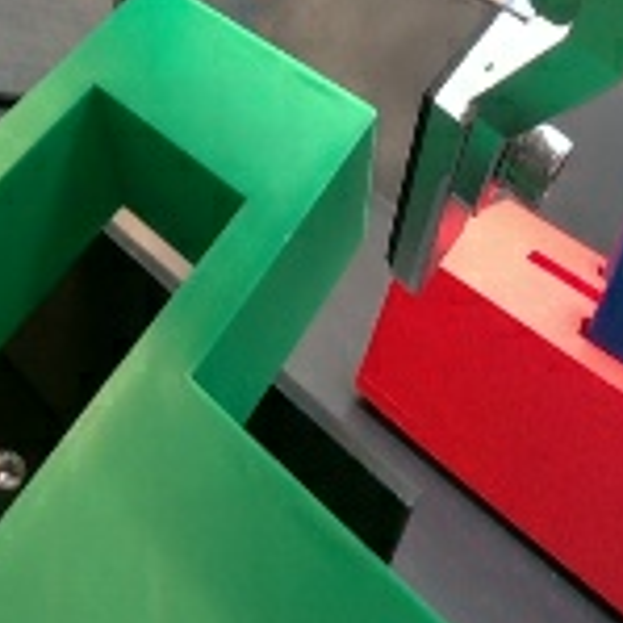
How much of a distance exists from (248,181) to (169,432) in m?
0.04

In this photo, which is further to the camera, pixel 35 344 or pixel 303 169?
pixel 35 344

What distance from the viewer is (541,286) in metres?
0.29

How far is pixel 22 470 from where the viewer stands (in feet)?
0.45

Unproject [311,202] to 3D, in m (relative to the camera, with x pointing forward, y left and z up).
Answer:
(0.116, 0.000, 0.015)

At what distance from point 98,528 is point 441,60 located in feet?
1.67

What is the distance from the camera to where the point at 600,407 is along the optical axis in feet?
0.75

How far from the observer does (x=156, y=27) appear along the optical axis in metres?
0.14

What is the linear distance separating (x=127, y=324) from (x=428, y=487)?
13.4 cm

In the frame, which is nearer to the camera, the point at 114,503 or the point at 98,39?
the point at 114,503

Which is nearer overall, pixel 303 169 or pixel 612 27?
pixel 612 27

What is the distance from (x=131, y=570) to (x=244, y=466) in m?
0.02

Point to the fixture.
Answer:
[89, 374]

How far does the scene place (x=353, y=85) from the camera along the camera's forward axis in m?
0.57

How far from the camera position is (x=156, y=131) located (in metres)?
0.12

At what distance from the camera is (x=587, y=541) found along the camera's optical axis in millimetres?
235

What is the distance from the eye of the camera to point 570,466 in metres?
0.23

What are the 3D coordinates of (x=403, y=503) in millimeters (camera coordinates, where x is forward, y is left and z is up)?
(127, -17, -27)
